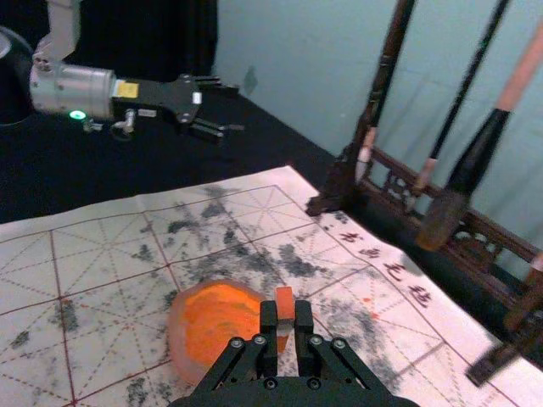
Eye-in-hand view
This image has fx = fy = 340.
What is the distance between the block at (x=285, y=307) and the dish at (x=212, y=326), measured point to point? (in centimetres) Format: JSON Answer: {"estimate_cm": 14.8}
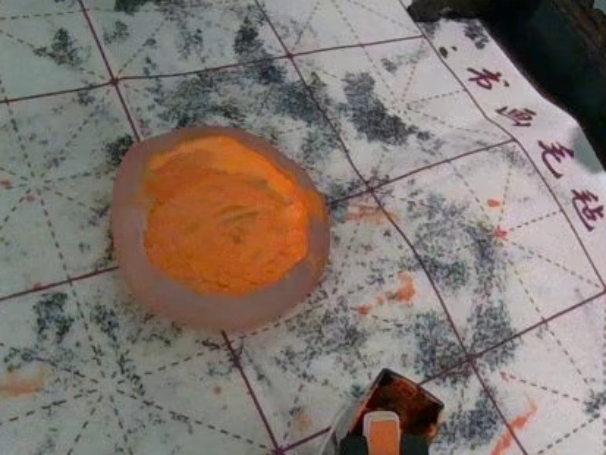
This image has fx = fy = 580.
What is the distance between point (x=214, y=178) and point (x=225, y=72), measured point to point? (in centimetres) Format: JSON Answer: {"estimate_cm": 8.3}
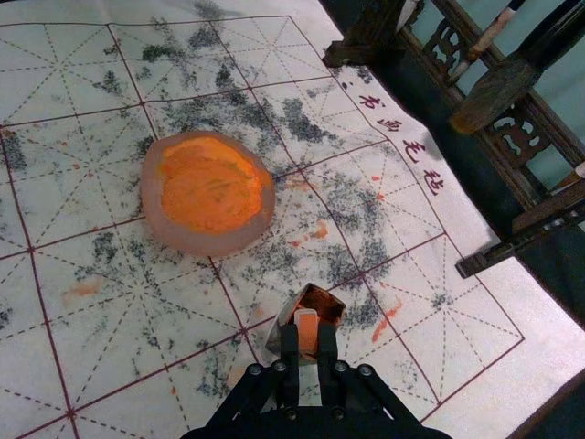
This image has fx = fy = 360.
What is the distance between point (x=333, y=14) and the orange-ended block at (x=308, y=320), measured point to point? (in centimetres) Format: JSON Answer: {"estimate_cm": 40.5}
